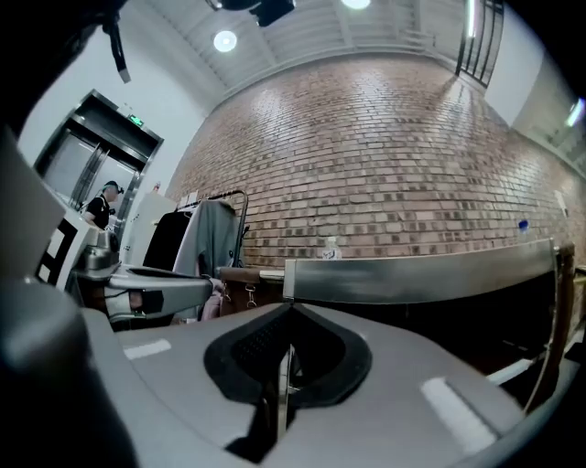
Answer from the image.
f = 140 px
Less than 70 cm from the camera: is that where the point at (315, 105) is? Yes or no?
no
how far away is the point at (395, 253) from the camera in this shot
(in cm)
59.9
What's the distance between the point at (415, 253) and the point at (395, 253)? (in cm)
10.8
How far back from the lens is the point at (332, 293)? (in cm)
23.3
